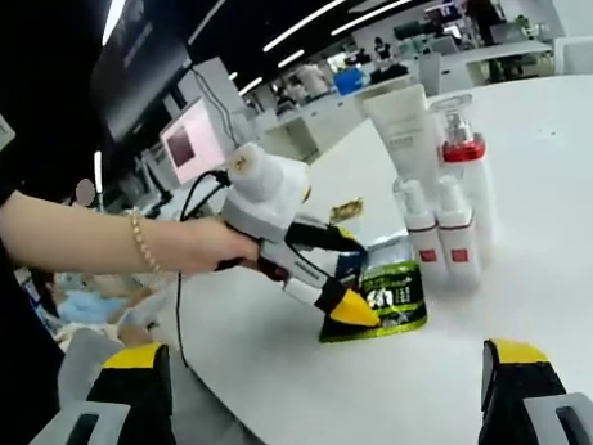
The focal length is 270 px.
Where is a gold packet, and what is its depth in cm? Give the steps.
Position in the image: (346, 208)
Edge pixels: (329, 218), (363, 204)
Span in the image = sqrt((363 - 329)^2 + (218 - 204)^2) = 37 px
Real span ≈ 6.7 cm
Distance = focal length * real span / span in the image = 270 * 6.7 / 37 = 48.9 cm
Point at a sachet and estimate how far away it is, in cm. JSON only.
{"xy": [391, 296], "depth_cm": 27.9}
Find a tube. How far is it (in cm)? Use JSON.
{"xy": [401, 129], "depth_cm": 22.5}
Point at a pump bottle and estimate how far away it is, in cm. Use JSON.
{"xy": [465, 167], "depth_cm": 20.2}
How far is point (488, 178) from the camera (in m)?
0.205
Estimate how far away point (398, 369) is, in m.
0.208
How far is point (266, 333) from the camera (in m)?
0.326
